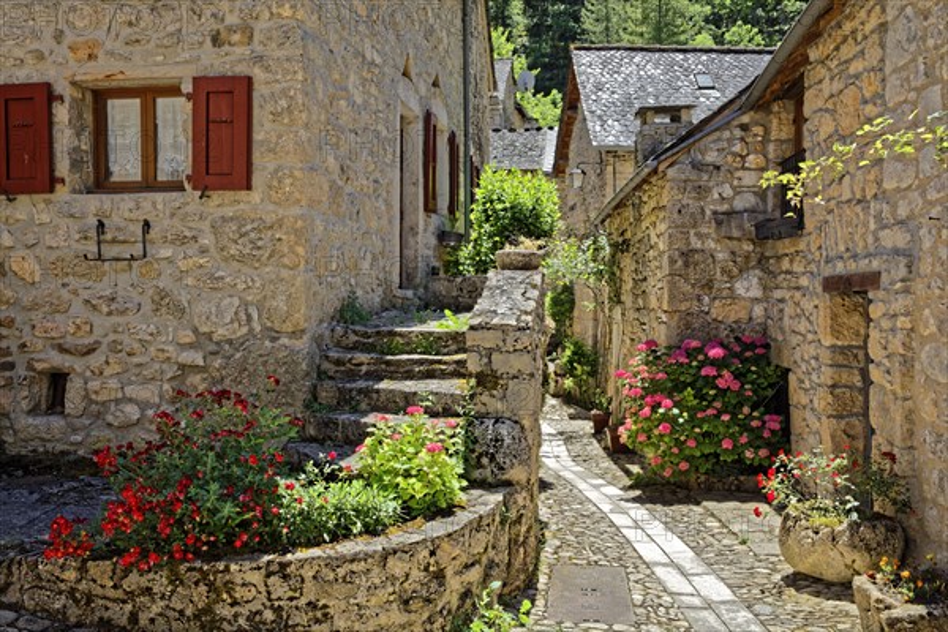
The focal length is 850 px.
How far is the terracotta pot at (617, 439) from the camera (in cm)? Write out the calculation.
Edge pixels: (611, 425), (619, 453)
Real size ≈ 34.5 cm
Size in pixels = √((619 − 611)² + (453 − 425)²) = 29 px
Distance from the camera = focal length × real size ÷ size in pixels = 850 × 34.5 ÷ 29 = 1011.2 cm
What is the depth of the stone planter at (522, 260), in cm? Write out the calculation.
Edge pixels: (495, 259), (542, 259)
Real size ≈ 36.4 cm
Size in pixels = 542 − 495 = 47 px
Distance from the camera = focal length × real size ÷ size in pixels = 850 × 36.4 ÷ 47 = 658.3 cm
